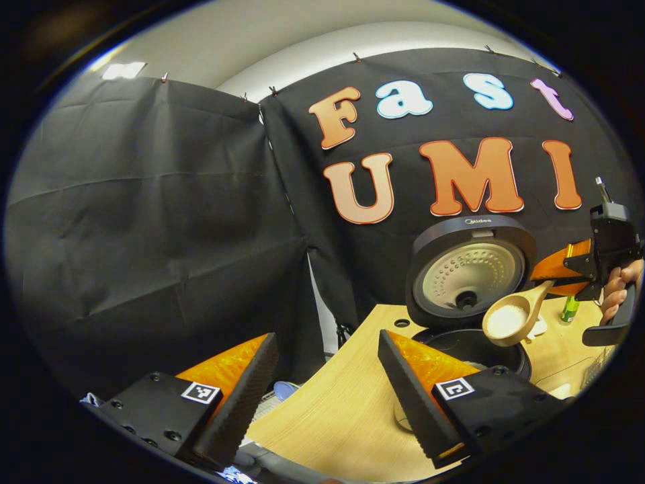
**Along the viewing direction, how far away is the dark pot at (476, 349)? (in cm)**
30.1

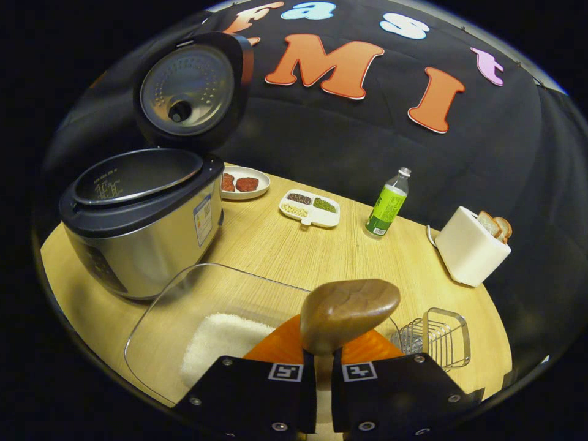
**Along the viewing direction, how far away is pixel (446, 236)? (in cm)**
45.1

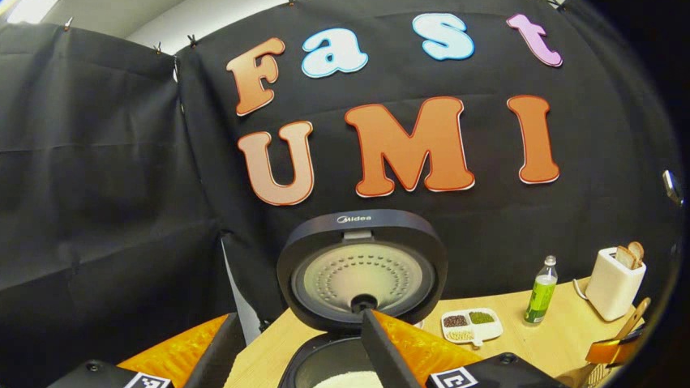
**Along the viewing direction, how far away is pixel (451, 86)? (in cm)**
67.1

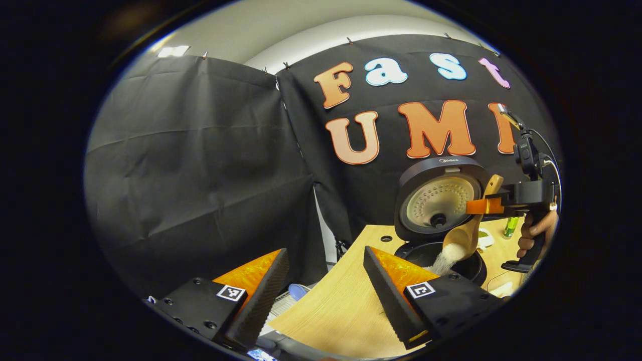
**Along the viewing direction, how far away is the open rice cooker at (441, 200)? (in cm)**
28.1

